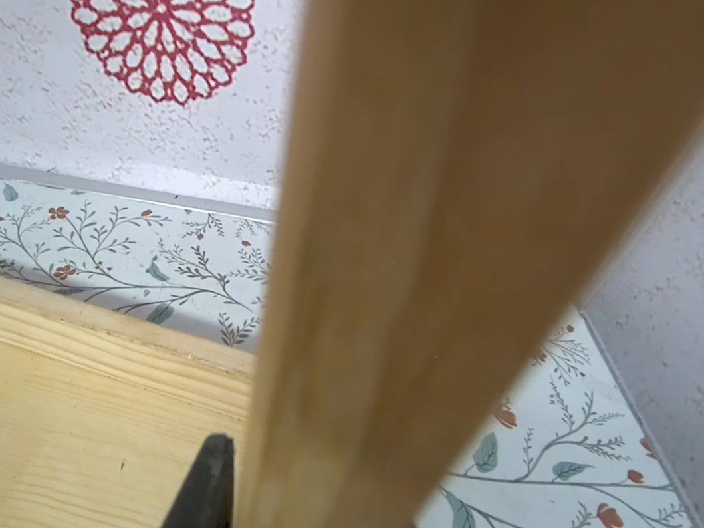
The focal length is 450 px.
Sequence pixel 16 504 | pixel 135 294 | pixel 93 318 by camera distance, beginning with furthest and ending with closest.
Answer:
pixel 135 294 > pixel 93 318 > pixel 16 504

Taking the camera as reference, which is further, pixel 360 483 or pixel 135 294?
pixel 135 294

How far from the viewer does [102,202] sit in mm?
413

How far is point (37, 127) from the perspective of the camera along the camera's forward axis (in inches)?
16.87

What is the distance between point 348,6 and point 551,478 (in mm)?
355

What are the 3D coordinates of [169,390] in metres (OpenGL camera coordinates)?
(-0.126, -0.080, -0.301)

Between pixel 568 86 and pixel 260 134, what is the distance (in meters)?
0.44

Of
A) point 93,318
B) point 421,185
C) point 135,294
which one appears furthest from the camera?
point 135,294

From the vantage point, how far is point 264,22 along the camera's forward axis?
14.97 inches

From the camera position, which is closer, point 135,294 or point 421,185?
point 421,185

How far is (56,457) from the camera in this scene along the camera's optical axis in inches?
10.03

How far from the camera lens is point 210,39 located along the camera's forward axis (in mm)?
386

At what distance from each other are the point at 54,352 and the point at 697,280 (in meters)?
0.50

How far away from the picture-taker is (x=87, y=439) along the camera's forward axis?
0.27 m

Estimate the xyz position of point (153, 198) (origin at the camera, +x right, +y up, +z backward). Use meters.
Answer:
(-0.213, 0.066, -0.447)

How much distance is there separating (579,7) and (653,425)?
0.49 metres

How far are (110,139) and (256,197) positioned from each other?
17.2 cm

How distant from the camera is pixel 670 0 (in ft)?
0.12

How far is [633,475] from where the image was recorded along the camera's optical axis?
1.160 feet

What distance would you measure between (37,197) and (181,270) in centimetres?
17.4

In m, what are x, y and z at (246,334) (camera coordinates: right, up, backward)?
(-0.085, -0.050, -0.348)

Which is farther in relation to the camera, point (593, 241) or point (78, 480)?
point (78, 480)

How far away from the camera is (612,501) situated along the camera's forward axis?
33.6cm
